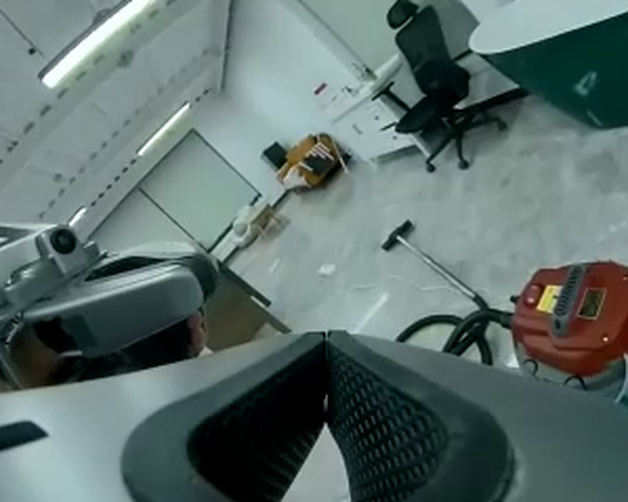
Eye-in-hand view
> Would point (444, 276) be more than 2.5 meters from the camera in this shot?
Nope
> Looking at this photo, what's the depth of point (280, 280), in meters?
3.43 meters
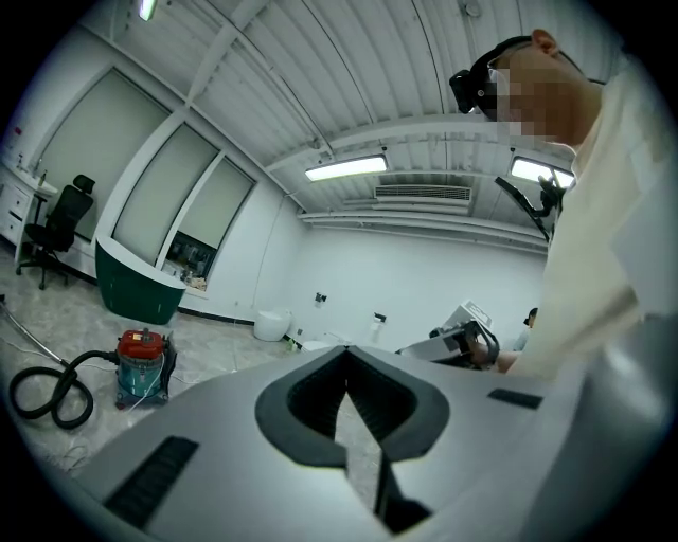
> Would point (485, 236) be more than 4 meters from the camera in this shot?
Nope
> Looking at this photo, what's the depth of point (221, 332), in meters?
1.99 meters
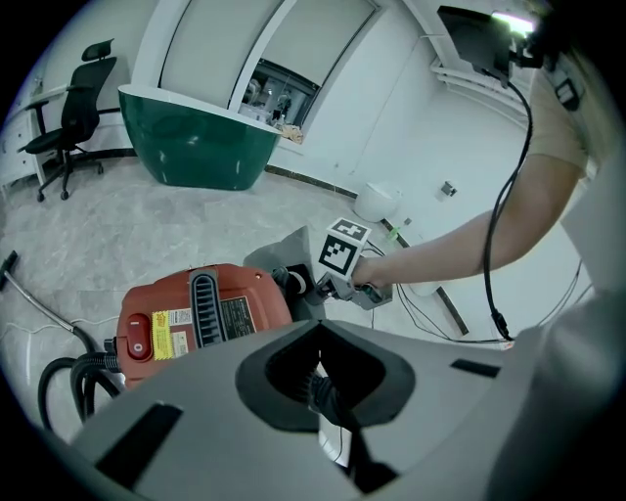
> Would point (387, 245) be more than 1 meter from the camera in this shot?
Yep
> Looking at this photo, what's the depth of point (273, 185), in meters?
1.43 meters
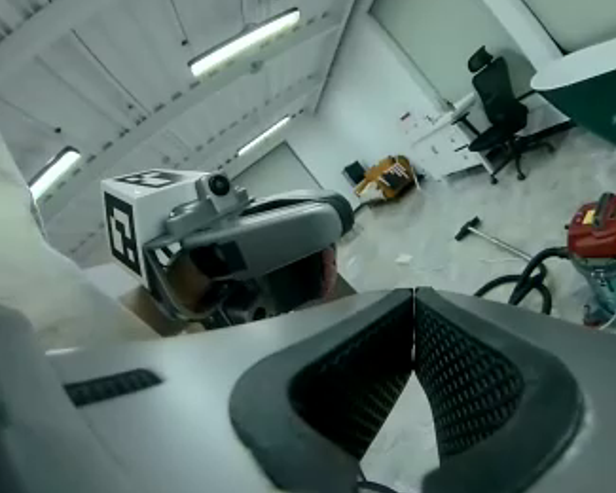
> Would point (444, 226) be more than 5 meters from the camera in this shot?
Nope
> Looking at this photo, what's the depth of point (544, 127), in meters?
1.96 meters
